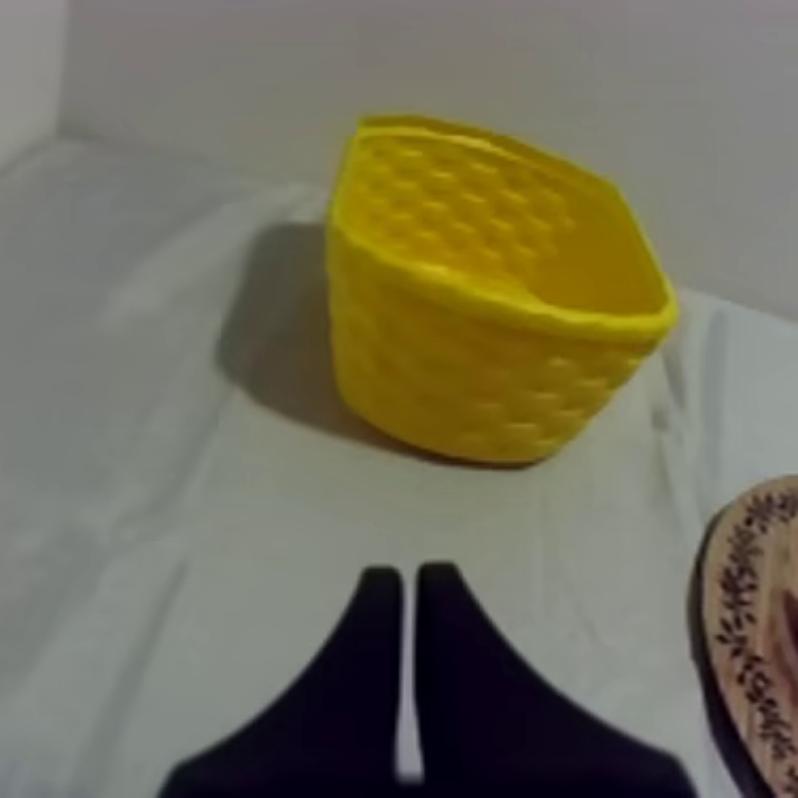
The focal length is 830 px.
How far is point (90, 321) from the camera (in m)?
0.482
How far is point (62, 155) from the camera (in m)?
0.668
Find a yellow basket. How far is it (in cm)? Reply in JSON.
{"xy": [506, 306], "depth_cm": 37.7}
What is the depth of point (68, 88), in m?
0.671
